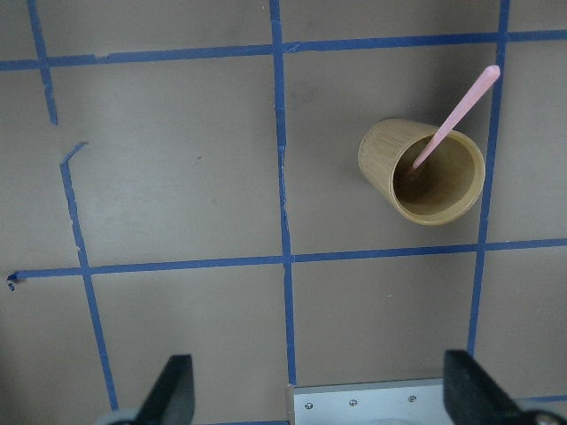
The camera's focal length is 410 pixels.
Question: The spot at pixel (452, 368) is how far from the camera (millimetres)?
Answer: approximately 138 mm

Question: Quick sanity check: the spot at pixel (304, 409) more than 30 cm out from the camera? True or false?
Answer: true

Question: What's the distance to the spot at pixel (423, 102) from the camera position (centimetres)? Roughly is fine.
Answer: approximately 45 cm

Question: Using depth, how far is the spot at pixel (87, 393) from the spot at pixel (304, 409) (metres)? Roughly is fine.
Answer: approximately 0.30 m

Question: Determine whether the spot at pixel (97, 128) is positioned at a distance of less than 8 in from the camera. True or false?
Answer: false

